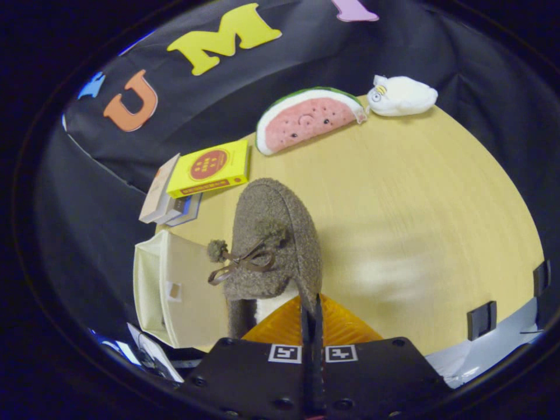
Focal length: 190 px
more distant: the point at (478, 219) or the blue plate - Blue plate not found
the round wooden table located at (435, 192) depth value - 10.3 in
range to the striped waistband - Striped waistband not found
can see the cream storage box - Yes
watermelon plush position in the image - (310, 119)
